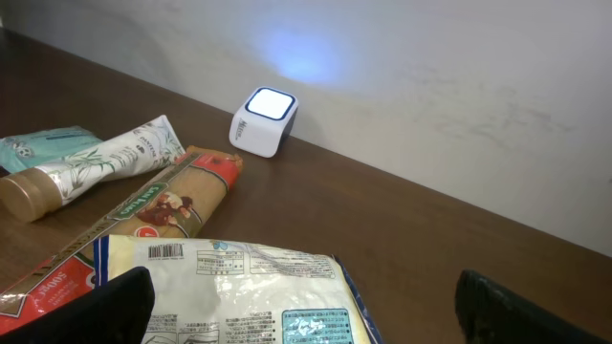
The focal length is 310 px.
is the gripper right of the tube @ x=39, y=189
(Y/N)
Y

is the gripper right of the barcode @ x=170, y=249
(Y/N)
Y

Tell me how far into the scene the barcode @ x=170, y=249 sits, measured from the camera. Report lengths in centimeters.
25.1 cm

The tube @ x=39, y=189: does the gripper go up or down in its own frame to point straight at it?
down

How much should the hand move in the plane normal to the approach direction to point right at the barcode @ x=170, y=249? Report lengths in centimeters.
10.9 cm to the left, 9.2 cm down

